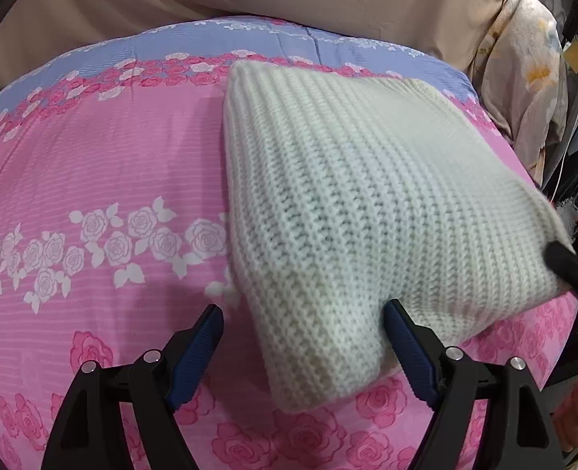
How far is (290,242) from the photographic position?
10.1 centimetres

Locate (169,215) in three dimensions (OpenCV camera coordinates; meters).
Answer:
(-0.075, -0.013, 0.141)

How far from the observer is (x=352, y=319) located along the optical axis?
3.66 inches

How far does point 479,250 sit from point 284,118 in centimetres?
12.6

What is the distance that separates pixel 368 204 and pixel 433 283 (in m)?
0.052

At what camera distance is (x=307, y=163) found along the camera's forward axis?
10.9 centimetres

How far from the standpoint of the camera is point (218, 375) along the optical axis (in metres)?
0.102

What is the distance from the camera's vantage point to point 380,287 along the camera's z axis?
10.2 cm

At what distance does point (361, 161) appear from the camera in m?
0.108

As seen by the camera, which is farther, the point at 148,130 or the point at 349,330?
the point at 148,130

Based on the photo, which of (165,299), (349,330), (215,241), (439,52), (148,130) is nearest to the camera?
(349,330)

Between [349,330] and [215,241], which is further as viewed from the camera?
[215,241]

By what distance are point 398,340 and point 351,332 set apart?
2.1 cm

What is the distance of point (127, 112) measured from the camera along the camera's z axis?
0.181 m

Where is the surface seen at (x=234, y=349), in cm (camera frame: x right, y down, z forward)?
(-2.8, 5.7, 11.1)

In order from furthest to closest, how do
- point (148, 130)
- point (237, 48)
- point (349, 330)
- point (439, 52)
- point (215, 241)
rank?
point (439, 52) > point (237, 48) > point (148, 130) > point (215, 241) > point (349, 330)

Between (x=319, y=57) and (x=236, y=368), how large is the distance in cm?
41.7

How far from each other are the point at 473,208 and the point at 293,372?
12.2cm

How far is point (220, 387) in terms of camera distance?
0.326 feet

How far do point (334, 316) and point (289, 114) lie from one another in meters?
0.109

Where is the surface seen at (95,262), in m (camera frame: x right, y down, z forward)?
(-0.118, 0.015, 0.114)

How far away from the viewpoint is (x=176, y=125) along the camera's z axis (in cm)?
18.2
